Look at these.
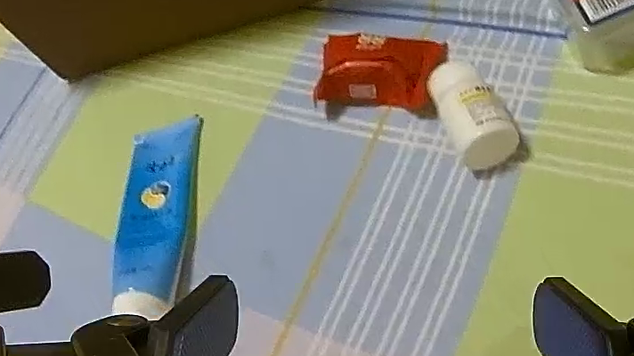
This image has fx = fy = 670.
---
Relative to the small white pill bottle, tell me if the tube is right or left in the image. left
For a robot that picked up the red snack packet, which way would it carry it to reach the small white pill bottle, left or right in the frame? right
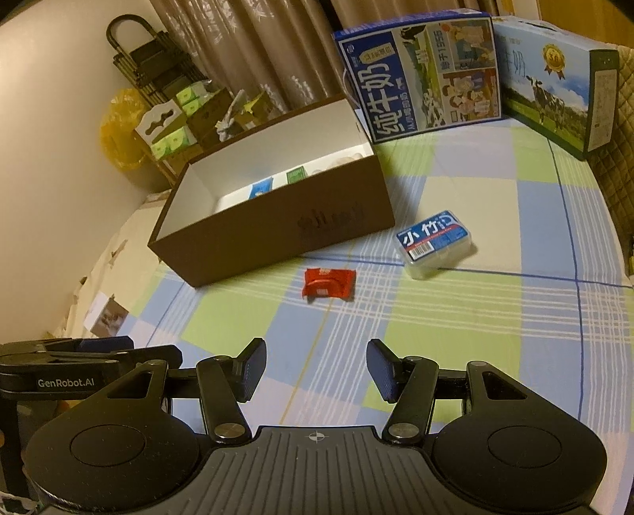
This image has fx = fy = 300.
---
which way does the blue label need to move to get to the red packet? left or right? left
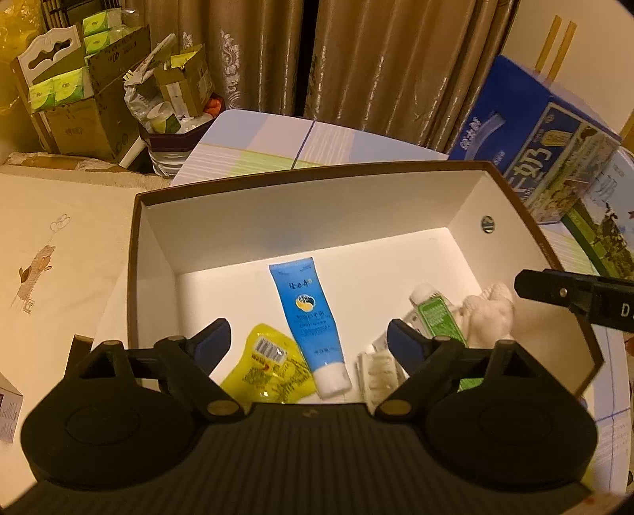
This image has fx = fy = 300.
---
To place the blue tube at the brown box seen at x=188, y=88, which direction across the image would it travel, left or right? left
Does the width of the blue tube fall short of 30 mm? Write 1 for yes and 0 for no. 0
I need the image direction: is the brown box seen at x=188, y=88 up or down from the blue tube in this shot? up
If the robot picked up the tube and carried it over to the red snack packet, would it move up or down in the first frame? up
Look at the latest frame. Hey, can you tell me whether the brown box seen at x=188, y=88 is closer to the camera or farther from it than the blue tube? farther
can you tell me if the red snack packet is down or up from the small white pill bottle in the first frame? up
